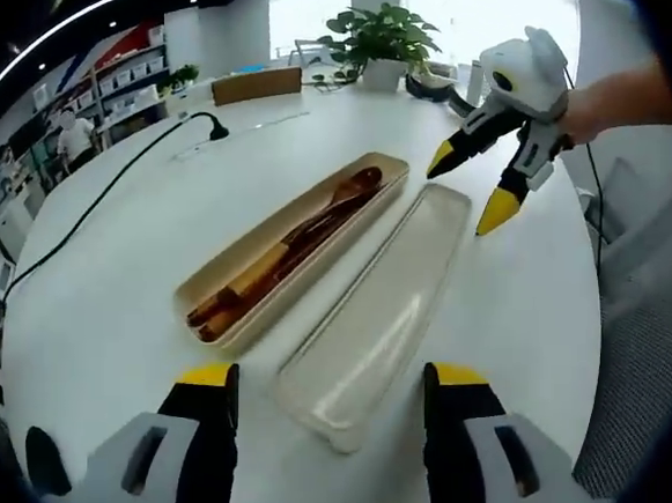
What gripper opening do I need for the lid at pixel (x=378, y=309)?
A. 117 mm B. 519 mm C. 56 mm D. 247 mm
C
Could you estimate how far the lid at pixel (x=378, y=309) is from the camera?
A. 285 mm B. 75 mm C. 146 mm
C
